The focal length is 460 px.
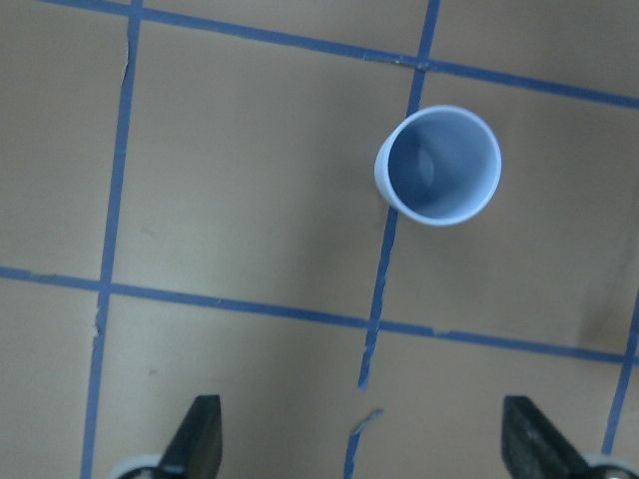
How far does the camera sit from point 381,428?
435 mm

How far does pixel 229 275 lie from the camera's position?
413mm

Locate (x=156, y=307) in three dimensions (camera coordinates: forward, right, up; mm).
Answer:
(414, -148, -59)

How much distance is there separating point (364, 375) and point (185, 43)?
1.089 ft

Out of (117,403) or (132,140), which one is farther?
(117,403)

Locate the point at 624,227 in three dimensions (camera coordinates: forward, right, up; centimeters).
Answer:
(42.2, 27.6, 1.3)

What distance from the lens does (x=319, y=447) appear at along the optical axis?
17.11 inches

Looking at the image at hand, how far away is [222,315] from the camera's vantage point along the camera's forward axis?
1.368 ft

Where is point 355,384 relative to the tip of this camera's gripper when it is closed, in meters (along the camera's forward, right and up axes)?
(0.269, 0.019, -0.075)

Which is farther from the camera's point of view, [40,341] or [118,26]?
[40,341]

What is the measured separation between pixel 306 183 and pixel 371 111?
8.5cm

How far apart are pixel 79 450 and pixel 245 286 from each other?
0.715 feet

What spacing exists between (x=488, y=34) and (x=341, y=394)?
1.135 feet

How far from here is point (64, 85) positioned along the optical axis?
389mm

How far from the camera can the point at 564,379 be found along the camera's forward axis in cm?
43.6

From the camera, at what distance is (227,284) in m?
0.414

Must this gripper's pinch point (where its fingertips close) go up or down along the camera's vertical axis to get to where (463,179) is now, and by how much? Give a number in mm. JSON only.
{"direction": "up", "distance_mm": 106}

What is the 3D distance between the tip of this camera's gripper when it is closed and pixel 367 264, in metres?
0.261

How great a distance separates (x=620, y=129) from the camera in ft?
1.353

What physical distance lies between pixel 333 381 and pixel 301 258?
0.389 ft

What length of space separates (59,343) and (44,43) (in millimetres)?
259

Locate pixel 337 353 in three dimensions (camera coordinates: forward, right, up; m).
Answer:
(0.425, 0.014, -0.103)

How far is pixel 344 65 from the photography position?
397 mm

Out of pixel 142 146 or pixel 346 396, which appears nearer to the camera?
pixel 142 146

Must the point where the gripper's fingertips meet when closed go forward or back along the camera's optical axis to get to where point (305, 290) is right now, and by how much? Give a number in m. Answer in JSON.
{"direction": "forward", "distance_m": 0.257}
